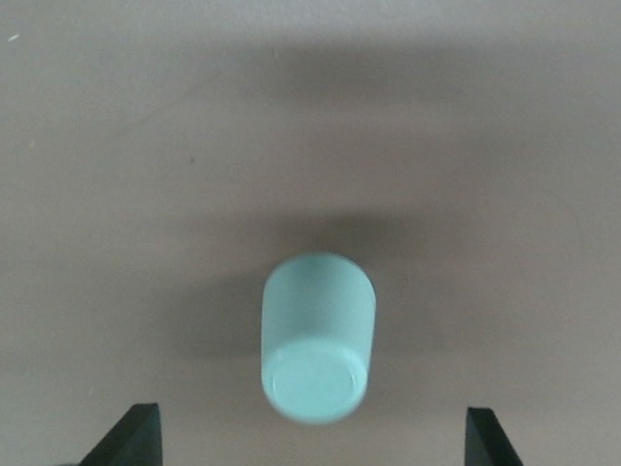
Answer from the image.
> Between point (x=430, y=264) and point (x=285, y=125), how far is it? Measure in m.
0.128
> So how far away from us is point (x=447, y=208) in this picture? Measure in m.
0.317
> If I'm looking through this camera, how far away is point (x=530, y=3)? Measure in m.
0.266
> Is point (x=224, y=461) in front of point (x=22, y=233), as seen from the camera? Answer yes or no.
no
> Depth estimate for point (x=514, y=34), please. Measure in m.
0.273
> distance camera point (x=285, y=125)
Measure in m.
0.301
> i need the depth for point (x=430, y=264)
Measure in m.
0.334
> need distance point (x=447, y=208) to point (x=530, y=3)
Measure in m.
0.123
